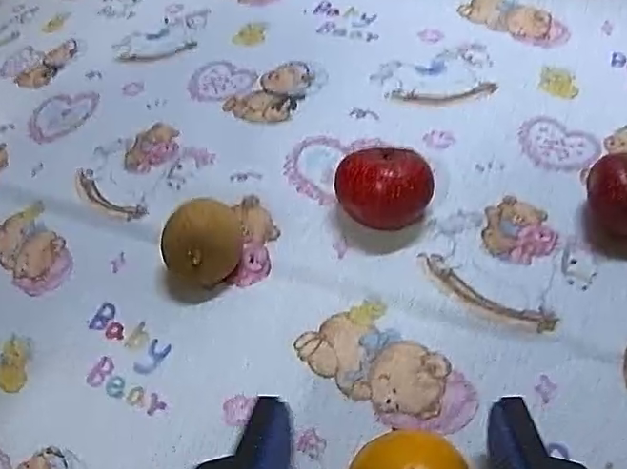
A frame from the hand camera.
> To swap the places of the dark red fruit at 626,192 and the brown round fruit at 200,239, which way in the image must the brown round fruit at 200,239 move, left or right?
right
> To increase the gap between the bright red fruit at 383,187 and the dark red fruit at 626,192 by moving only the bright red fruit at 383,187, do I sweep it right or left in the image?
left
> Suppose the bright red fruit at 383,187 is centered in the frame; which way should the camera turn to center the brown round fruit at 200,239 instead, right or left?
left
